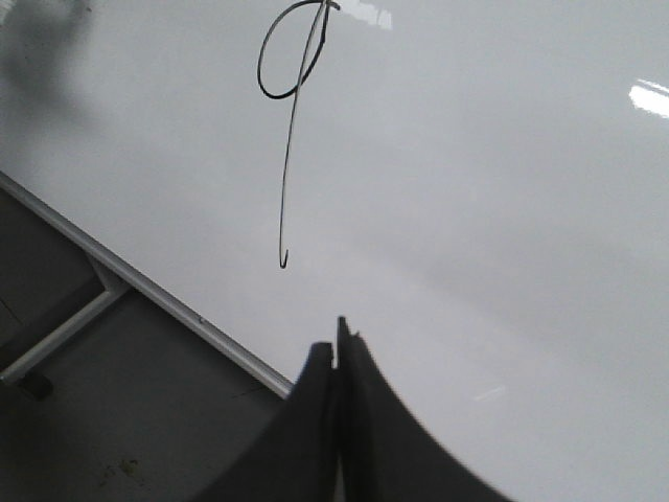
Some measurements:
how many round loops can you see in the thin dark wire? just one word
one
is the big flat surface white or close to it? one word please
yes
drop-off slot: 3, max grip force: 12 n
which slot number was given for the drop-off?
slot 3
I'd like to know how much farther the point at 55,461 is than the point at 578,441 from where the camera is. Measure in inches.
28.6 in
Who's farther from the camera here, the point at 391,462 or the point at 428,135?
The point at 428,135
The point at 322,229 or the point at 513,213, which one's closer?
The point at 513,213
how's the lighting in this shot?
it's soft and a bit dim, with some bright glare near the top right.
